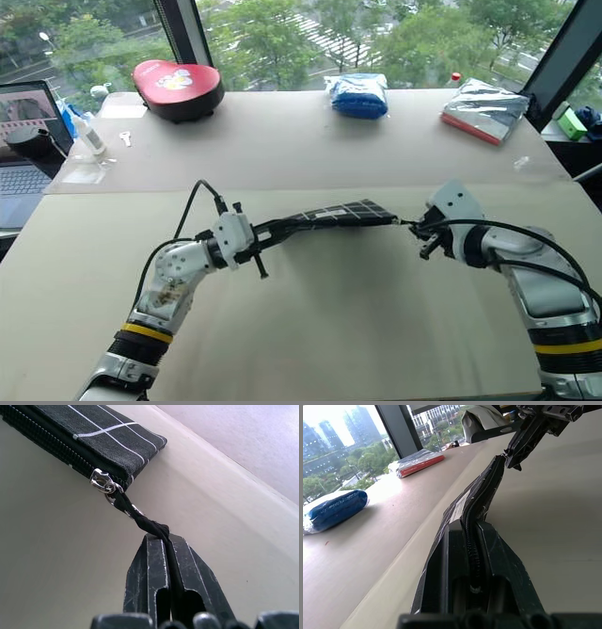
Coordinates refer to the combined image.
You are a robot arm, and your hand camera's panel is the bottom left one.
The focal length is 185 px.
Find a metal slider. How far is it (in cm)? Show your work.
Pixel: (101, 482)
Opposite edges: (92, 473), (114, 490)
Apparent size = sqrt((114 - 92)**2 + (490 - 473)**2) = 28 px
Real size ~ 1.4 cm
Depth = focal length * real size / apparent size = 185 * 1.4 / 28 = 9.2 cm
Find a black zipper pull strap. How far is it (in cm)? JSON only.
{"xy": [140, 519], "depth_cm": 8.1}
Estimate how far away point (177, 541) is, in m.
0.077
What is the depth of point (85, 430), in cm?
10.0
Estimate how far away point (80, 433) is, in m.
0.093
